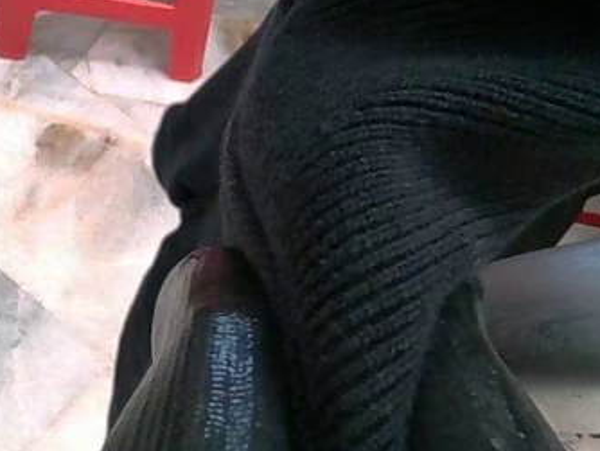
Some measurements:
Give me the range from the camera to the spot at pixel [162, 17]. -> 1.137 meters
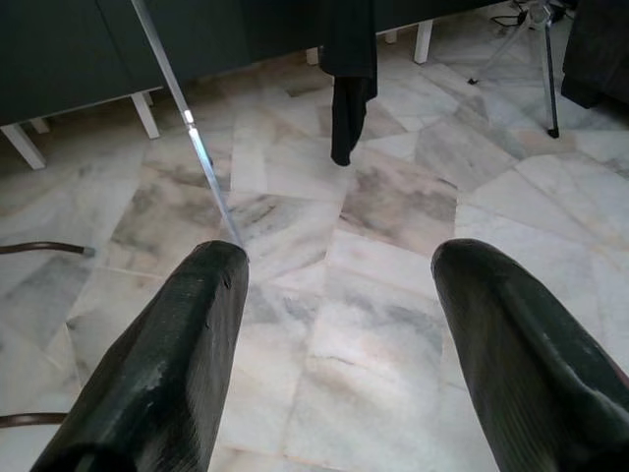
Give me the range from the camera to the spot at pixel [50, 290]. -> 1.010 meters
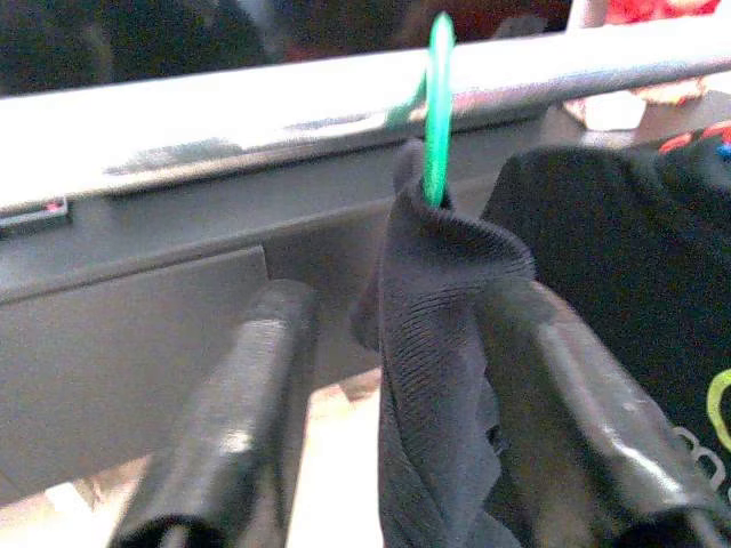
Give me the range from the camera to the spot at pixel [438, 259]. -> 0.111 meters
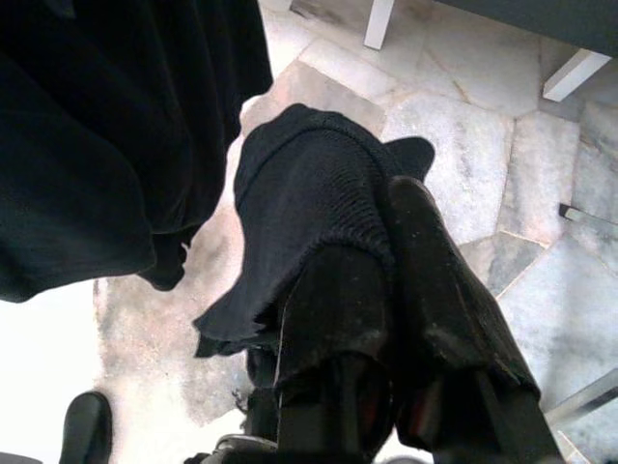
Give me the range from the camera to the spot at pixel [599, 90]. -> 0.833 meters
